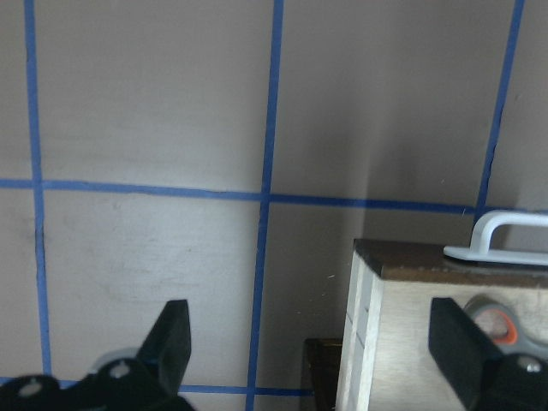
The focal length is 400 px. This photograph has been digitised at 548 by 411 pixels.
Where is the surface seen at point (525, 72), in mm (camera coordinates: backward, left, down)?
(-417, -256, -138)

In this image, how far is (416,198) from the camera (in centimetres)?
44.0

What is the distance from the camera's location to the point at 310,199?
0.436m

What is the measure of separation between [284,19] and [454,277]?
0.951ft

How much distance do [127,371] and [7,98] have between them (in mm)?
413

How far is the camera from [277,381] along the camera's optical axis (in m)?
0.482

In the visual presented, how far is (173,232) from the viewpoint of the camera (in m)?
0.438

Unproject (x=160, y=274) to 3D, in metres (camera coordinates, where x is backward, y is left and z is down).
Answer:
(-0.447, 0.134, 0.078)

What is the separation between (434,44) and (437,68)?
2.4cm

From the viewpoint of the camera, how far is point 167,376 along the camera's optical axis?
116 millimetres

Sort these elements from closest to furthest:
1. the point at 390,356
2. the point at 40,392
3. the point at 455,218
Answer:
the point at 40,392 < the point at 390,356 < the point at 455,218

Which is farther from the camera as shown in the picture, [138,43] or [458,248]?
[138,43]

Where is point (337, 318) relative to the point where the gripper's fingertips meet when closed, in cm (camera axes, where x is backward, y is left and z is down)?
(-30.8, -5.5, 9.5)

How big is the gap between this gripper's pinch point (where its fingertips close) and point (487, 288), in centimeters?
23.9

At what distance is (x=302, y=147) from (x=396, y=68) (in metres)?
0.125

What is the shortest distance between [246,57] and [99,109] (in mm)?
158

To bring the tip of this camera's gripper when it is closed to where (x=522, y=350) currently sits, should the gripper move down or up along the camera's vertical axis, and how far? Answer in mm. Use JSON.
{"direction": "down", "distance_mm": 87}

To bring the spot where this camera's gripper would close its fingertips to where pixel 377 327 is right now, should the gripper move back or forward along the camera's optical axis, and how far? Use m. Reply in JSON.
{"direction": "forward", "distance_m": 0.121}

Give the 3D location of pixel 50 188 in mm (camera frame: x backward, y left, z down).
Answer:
(-422, 244, -16)

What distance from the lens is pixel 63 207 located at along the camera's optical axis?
427 mm

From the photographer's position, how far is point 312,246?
447 mm

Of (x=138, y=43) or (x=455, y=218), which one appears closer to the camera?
(x=138, y=43)

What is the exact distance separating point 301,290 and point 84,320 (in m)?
0.250

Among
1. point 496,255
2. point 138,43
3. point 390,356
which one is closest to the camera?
point 496,255

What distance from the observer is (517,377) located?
9.4cm

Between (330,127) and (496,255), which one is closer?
(496,255)

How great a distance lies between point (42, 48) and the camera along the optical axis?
1.288ft
